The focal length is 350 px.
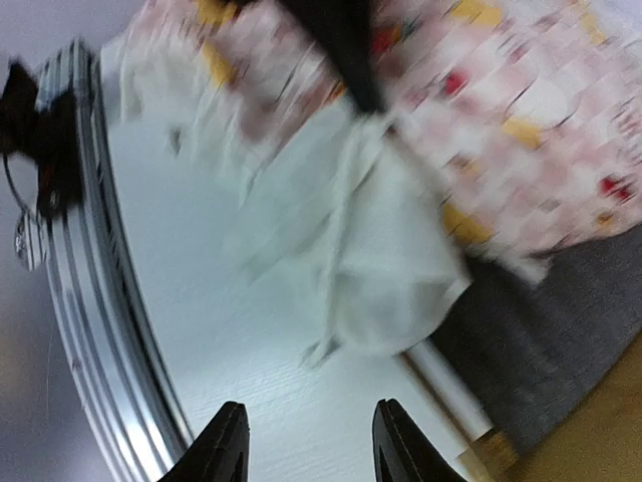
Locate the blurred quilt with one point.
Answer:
(482, 131)

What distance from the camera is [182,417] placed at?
0.981ft

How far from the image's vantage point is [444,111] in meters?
0.150

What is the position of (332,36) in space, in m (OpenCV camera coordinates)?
(0.008, -0.088, 0.130)

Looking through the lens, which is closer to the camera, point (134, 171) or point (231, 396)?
point (231, 396)

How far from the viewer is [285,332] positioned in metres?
0.307

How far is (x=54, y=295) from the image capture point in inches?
13.19

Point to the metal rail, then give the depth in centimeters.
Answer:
(81, 301), 33.0 centimeters

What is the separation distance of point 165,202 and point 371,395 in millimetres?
290

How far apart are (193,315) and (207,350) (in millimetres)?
38

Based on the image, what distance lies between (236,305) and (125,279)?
13.6 cm

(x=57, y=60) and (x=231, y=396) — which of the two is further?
(x=57, y=60)

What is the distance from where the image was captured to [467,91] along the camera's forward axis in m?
0.162

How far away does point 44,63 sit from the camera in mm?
399

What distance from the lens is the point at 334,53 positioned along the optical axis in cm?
13.5

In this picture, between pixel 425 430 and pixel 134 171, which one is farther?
pixel 134 171

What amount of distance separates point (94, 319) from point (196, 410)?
15.1cm

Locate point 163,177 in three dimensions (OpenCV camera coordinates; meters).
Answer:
(-0.172, -0.074, 0.364)

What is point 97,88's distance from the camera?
421mm
